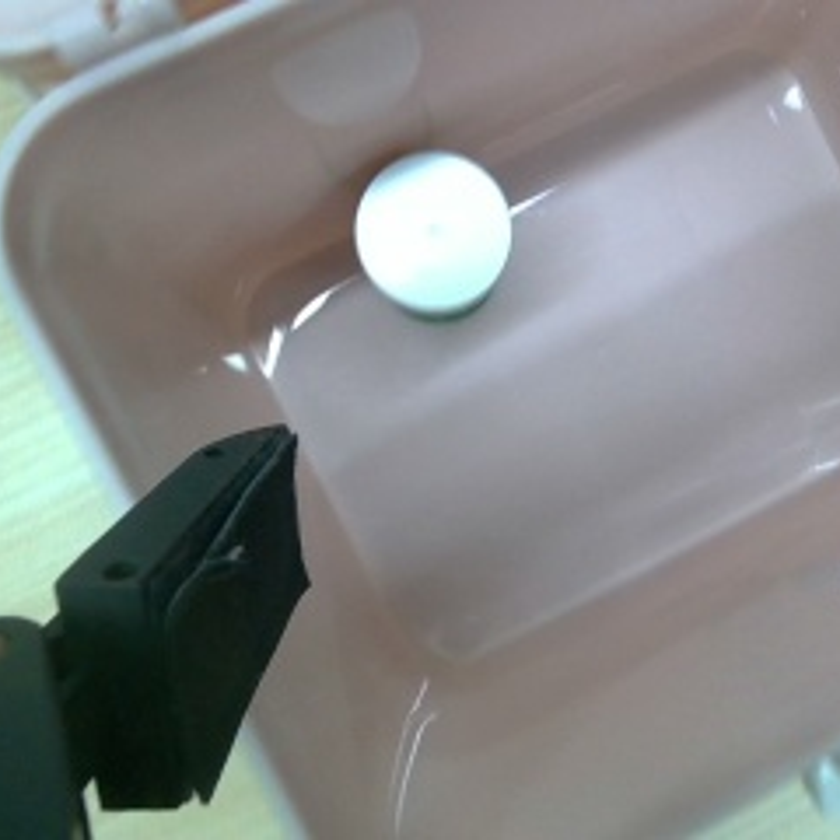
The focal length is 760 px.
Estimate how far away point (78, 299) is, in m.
0.141
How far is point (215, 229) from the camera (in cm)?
20.2
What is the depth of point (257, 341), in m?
0.245
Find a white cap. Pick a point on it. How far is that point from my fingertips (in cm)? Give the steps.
Where the fingertips would meet: pixel (565, 470), depth ≈ 11.4 cm
White cap: pixel (435, 232), depth ≈ 19.6 cm
Ahead = object depth − fingertip depth = 19.6 − 11.4 = 8.2 cm
Right of the fingertips ≈ -2.6 cm
Down from the fingertips ≈ -5.6 cm
Straight-line distance = √(ahead² + right² + down²) = √(8.2² + (-2.6)² + (-5.6)²) = 10.3 cm
